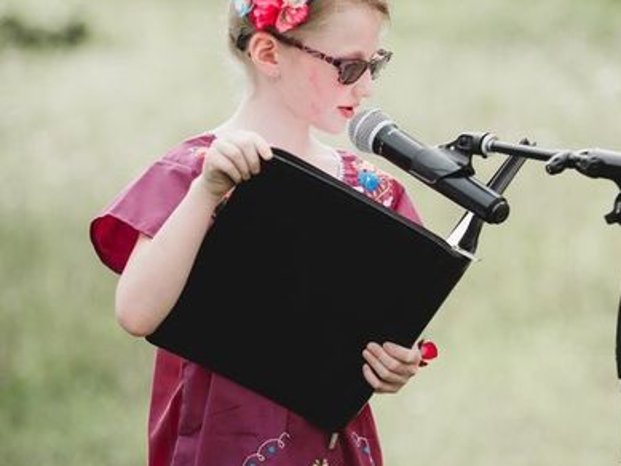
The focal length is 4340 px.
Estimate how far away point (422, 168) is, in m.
4.87
